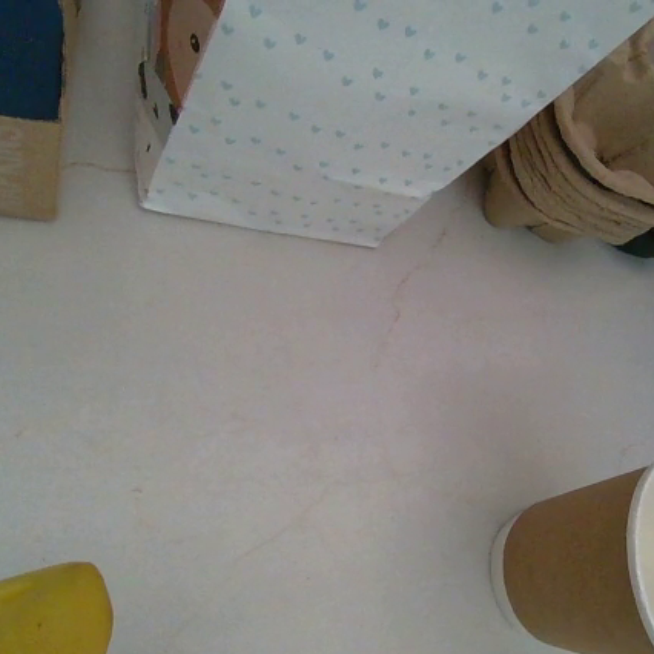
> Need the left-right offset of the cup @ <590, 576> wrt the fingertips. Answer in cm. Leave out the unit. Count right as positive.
+7.2
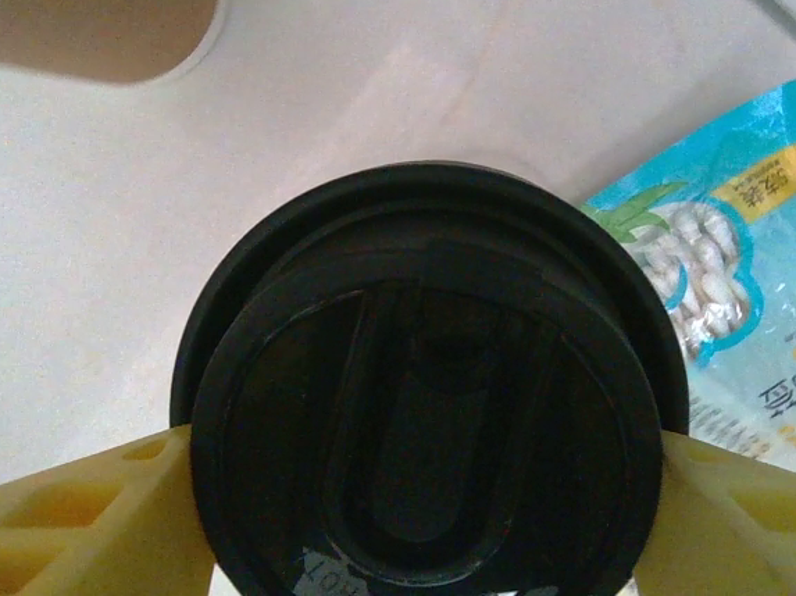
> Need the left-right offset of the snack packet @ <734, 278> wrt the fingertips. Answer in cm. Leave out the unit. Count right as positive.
+9.2
